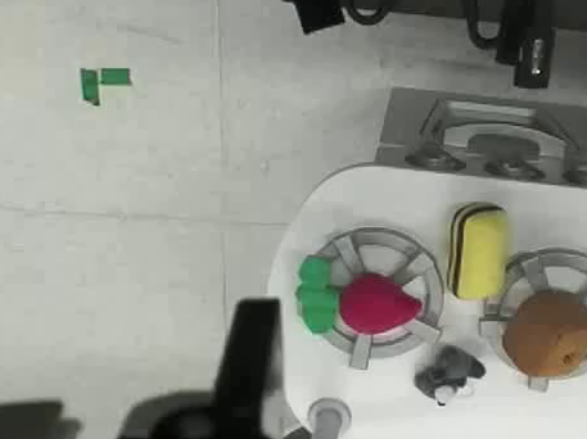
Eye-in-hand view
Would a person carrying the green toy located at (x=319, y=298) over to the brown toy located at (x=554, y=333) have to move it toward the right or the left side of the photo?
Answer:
Right
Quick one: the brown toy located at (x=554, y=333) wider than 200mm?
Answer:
No
